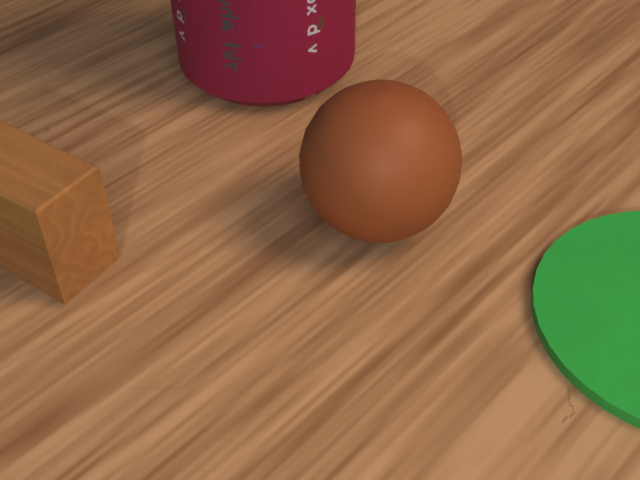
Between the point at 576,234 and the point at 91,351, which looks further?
the point at 576,234

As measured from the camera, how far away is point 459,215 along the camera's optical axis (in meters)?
0.31

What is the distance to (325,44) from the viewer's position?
1.137 ft

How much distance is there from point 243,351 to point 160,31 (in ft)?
0.65

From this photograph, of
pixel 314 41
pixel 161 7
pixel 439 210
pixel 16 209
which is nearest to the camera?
pixel 16 209

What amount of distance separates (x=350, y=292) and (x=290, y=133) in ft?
0.30

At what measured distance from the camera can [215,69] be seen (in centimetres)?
34.9

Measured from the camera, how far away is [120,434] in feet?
0.81

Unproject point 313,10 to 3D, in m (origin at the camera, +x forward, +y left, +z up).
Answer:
(0.332, 0.002, 0.088)

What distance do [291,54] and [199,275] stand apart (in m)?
0.10

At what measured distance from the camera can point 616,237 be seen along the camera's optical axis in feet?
0.98

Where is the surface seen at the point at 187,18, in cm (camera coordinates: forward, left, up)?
(34.2, 5.2, 8.7)

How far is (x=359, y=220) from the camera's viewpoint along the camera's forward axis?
275 millimetres

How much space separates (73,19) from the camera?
416 millimetres

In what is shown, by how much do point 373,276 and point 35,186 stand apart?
0.367ft

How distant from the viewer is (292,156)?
33.8 centimetres

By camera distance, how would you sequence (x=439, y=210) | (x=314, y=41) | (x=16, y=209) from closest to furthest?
(x=16, y=209), (x=439, y=210), (x=314, y=41)

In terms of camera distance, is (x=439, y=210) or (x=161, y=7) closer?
(x=439, y=210)

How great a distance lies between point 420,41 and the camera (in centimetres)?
39.9

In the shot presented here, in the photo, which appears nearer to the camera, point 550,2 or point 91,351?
point 91,351

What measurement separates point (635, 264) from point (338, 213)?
3.99 inches

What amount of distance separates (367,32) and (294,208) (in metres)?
0.13

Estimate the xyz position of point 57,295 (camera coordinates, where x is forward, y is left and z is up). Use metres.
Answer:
(0.280, 0.085, -0.018)
